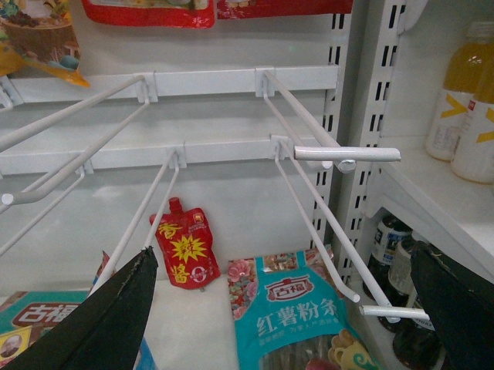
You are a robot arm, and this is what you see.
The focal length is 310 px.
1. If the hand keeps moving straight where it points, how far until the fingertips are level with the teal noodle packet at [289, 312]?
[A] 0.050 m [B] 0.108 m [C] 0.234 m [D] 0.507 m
C
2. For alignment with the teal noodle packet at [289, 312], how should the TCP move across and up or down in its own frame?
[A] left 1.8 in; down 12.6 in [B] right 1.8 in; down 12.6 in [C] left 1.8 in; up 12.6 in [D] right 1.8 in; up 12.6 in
B
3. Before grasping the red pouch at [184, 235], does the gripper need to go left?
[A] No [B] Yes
B
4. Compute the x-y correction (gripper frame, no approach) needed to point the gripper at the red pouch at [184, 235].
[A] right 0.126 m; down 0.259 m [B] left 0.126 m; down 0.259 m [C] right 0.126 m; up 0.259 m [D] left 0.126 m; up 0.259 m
B
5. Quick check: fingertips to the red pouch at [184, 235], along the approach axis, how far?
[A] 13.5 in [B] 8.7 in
A
